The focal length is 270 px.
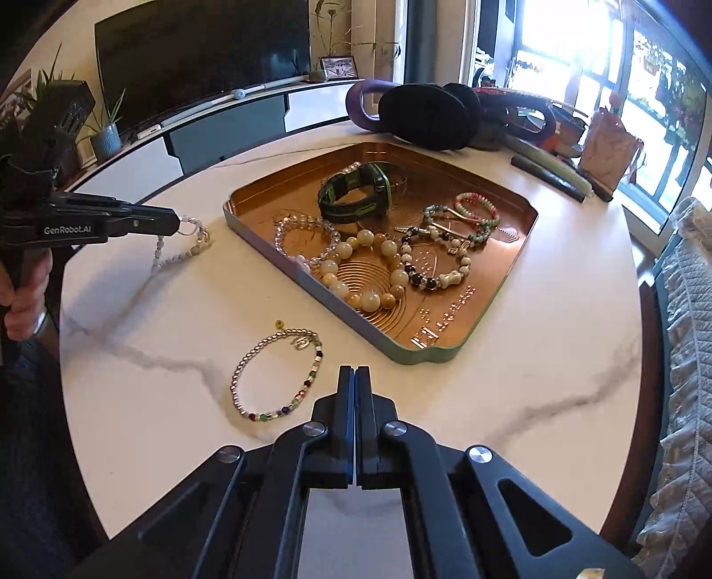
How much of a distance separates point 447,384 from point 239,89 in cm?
144.0

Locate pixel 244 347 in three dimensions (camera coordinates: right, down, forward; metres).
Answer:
(-0.070, 0.028, 0.161)

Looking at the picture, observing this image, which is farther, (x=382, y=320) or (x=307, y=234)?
(x=307, y=234)

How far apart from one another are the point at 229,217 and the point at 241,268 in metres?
0.062

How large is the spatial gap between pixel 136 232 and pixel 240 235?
0.097 m

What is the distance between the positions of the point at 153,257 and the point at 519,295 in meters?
0.339

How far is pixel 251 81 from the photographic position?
0.967 metres

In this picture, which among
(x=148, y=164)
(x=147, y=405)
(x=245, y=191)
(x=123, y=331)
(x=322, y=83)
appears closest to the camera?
(x=147, y=405)

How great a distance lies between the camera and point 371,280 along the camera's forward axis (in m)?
0.196

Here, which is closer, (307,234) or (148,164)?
(307,234)

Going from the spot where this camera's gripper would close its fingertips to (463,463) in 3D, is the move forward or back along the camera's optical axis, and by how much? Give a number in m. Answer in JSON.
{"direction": "back", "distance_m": 0.066}

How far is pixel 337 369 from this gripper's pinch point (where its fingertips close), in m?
0.027

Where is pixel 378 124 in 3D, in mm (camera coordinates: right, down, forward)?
(43, -314, 407)

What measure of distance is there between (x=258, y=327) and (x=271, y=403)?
0.053 metres

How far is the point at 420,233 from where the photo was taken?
0.740 feet

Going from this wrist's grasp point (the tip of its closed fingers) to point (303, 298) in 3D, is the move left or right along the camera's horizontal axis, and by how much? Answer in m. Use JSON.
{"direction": "left", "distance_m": 0.036}

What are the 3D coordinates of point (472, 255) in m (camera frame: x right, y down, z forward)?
(0.101, -0.040, 0.216)

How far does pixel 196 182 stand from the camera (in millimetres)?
319

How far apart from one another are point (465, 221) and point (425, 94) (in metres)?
0.209

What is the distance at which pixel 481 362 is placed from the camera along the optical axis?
15.6 centimetres

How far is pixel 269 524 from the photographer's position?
0.132 feet

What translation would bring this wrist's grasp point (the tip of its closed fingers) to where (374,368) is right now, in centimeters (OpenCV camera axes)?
(1.0, 0.1, 2.5)

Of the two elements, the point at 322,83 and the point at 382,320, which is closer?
the point at 382,320

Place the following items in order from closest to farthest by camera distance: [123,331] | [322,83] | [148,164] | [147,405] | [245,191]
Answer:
[147,405]
[123,331]
[245,191]
[148,164]
[322,83]

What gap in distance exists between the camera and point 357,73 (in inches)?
49.78

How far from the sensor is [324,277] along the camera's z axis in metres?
0.185

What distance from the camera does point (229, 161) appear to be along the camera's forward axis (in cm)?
35.9
